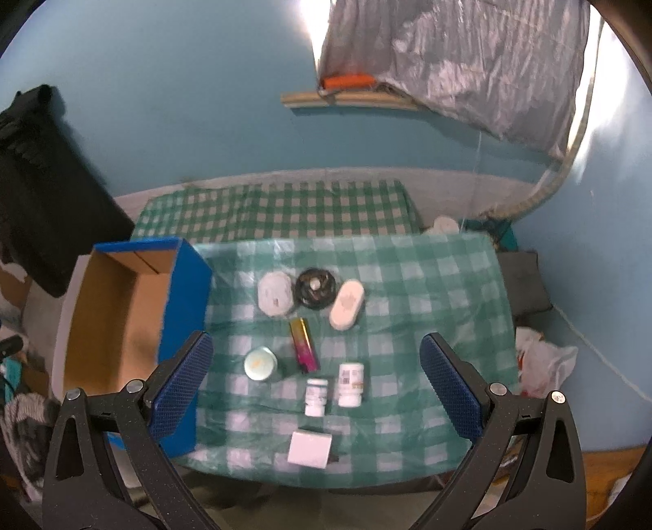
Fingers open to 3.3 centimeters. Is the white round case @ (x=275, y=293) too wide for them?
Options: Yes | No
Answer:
Yes
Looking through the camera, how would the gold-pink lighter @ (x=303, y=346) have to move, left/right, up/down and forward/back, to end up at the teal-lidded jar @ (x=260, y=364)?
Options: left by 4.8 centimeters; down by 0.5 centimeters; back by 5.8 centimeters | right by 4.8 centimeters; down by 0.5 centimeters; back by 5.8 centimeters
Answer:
left by 4.8 centimeters; down by 0.5 centimeters; back by 5.8 centimeters
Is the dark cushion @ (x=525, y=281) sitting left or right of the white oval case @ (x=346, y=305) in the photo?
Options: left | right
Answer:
right
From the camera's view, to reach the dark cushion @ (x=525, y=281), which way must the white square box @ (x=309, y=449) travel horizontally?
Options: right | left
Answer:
right
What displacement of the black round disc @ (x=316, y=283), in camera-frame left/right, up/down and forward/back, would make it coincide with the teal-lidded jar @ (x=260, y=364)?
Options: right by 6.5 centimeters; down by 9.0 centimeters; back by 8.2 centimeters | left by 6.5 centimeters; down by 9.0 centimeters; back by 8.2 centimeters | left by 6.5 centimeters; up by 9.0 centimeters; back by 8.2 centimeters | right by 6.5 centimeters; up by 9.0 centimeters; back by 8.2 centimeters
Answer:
left by 6.5 centimeters; down by 9.0 centimeters; back by 8.2 centimeters
